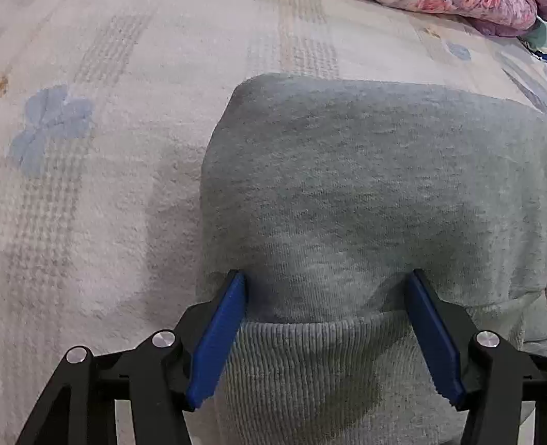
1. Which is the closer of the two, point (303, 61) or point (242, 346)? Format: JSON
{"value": "point (242, 346)"}
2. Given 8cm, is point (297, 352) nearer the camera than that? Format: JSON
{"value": false}
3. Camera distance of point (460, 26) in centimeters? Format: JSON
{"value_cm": 47.8}
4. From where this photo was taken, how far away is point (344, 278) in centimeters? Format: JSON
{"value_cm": 11.7}
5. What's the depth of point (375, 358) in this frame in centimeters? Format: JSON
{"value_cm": 11.6}
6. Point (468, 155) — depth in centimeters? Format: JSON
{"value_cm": 12.0}
